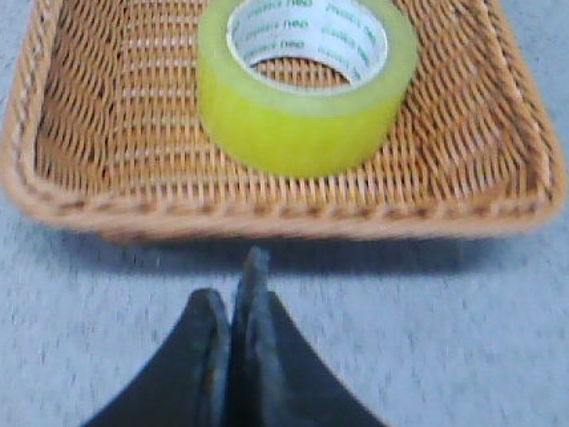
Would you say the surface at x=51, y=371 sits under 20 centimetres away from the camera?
No.
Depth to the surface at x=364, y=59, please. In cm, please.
Around 34.9 centimetres.
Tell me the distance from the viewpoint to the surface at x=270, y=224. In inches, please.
Around 10.0 inches.
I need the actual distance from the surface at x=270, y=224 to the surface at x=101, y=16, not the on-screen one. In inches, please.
Around 7.7 inches.
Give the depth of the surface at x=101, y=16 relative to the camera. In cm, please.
Around 37.1 centimetres.
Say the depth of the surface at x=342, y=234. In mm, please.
Around 258 millimetres.
